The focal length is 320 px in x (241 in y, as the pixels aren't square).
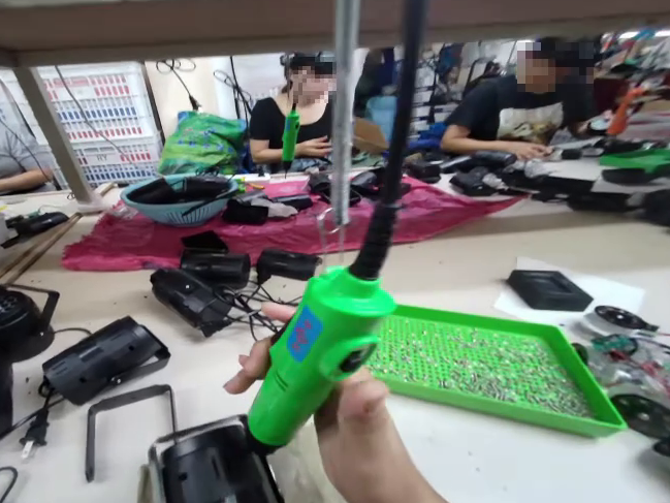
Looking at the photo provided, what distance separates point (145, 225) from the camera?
778 millimetres

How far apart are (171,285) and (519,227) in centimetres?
76.4

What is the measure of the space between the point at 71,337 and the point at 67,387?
0.17 meters

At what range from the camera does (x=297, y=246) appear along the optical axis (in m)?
0.70

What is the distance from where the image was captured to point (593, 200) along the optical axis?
1.03 m

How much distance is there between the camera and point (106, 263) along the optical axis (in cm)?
55.6

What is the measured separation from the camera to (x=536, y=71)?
1.29 m

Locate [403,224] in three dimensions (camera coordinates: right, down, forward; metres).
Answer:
(0.144, -0.085, 0.796)

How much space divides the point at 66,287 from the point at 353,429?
0.62 metres

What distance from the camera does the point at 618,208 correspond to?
3.229 feet

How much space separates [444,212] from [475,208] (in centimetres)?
7.3

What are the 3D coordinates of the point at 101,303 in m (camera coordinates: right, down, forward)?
(-0.391, 0.120, 0.480)

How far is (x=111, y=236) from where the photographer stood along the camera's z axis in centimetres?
69.2

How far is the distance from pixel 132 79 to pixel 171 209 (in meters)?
1.26

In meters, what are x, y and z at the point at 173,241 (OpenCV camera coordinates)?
(-0.381, -0.028, 0.706)

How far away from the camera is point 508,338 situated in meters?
0.51

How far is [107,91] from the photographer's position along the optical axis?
1252mm
